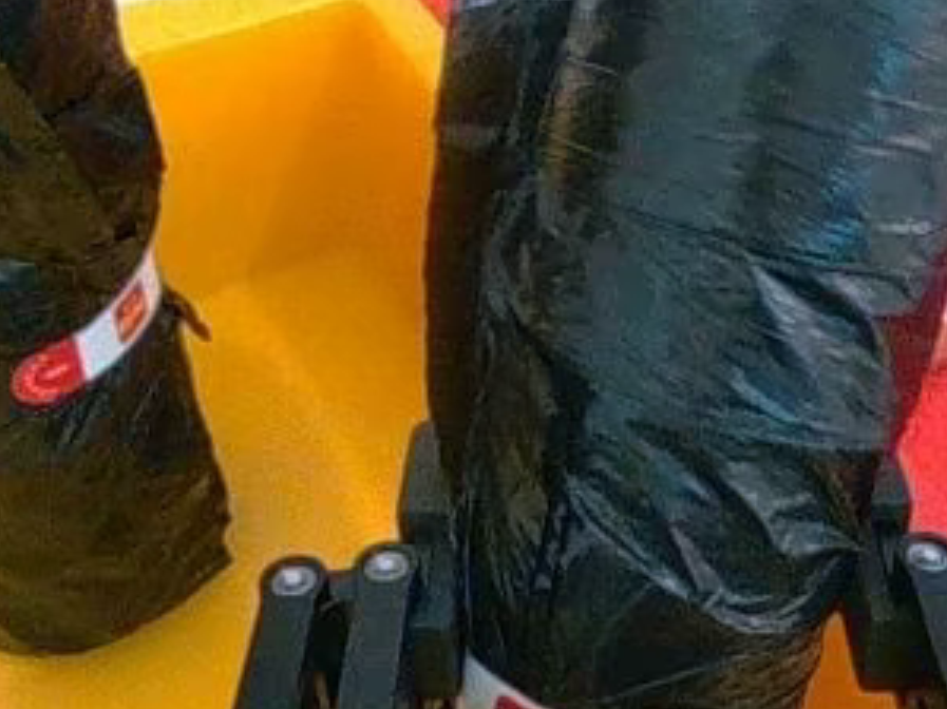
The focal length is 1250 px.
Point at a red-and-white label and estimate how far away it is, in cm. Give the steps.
Location: (58, 371)
Edge pixels: (23, 404), (159, 285)
Span in pixels = sqrt((159 - 23)^2 + (404 - 285)^2) = 181 px
Physical span ≈ 2.4 cm
Depth = focal length * physical span / span in pixels = 1250 * 2.4 / 181 = 16.6 cm
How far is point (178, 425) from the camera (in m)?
0.195
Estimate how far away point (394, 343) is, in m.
0.279
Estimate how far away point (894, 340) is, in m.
0.139
